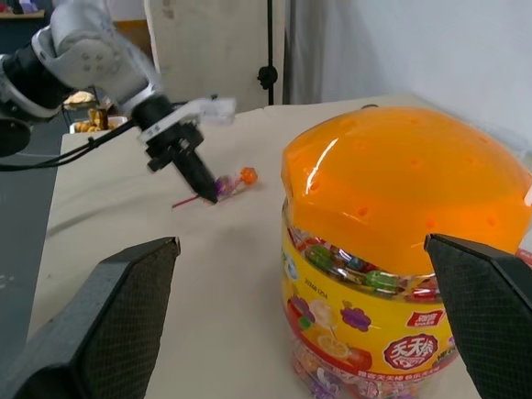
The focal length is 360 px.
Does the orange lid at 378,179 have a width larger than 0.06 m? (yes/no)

yes

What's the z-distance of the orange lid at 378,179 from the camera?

0.174 m

